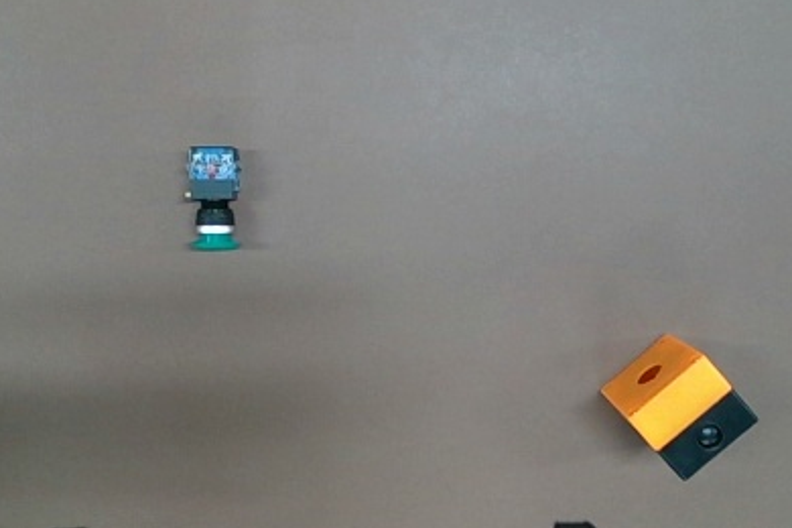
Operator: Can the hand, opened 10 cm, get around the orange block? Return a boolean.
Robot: true
